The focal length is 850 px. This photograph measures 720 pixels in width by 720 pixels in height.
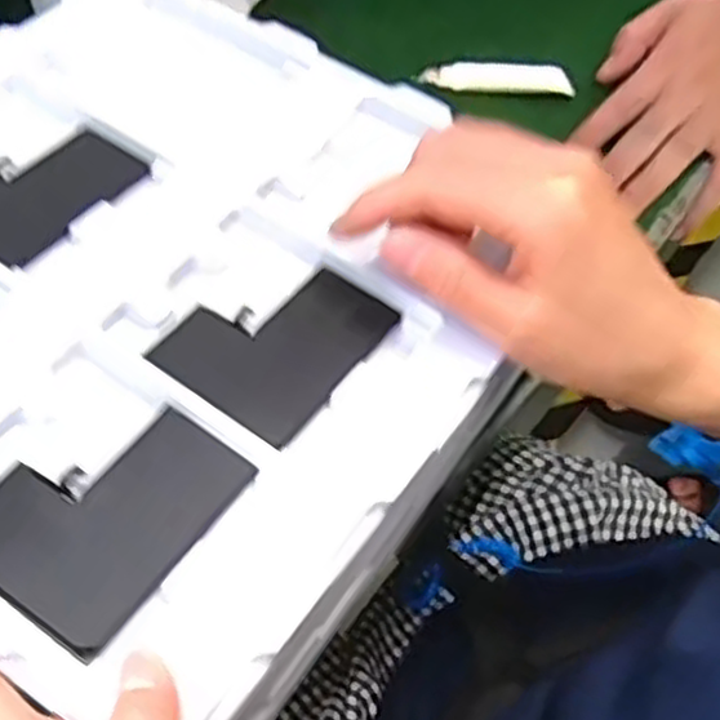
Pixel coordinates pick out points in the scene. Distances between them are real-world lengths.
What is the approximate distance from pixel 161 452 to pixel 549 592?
0.276 meters

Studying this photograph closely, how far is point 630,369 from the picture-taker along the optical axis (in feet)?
1.086

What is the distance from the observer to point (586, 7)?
2.210 feet

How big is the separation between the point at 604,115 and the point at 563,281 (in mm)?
286

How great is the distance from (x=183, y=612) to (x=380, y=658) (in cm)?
32.7

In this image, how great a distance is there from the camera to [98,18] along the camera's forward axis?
1.469ft

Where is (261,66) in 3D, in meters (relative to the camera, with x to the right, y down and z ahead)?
(-0.051, -0.138, 0.451)

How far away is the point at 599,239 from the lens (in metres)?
0.320

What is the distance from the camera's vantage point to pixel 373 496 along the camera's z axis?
0.986 feet

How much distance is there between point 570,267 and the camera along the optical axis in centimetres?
31.8

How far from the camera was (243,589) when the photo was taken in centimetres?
26.9

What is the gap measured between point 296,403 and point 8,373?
0.105 m

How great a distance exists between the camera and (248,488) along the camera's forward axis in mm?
294

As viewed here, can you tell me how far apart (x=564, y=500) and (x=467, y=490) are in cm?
6.9

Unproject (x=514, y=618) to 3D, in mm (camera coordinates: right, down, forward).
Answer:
(85, 145, 471)

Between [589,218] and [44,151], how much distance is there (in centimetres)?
23.0

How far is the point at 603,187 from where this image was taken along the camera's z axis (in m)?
0.323

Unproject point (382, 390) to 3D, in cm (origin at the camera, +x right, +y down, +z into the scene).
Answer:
(0.7, 1.4, 33.4)
